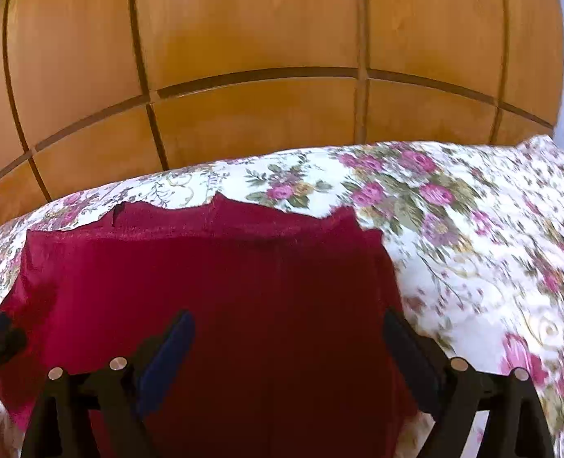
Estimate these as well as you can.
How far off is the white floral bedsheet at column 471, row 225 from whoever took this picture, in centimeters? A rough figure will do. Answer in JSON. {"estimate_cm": 25}
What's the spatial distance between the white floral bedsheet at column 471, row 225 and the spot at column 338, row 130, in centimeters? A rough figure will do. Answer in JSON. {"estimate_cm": 29}
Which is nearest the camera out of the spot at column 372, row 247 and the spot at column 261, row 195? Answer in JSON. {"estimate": "spot at column 372, row 247"}
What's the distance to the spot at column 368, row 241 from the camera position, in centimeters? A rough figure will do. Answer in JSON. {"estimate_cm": 19}
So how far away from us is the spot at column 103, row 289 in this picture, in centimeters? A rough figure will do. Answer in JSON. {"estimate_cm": 17}
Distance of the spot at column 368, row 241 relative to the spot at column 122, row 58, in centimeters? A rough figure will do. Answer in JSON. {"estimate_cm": 49}
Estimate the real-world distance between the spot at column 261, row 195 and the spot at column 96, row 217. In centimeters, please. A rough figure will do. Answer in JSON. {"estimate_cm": 26}
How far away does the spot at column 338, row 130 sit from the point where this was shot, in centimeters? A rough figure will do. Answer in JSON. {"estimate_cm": 44}
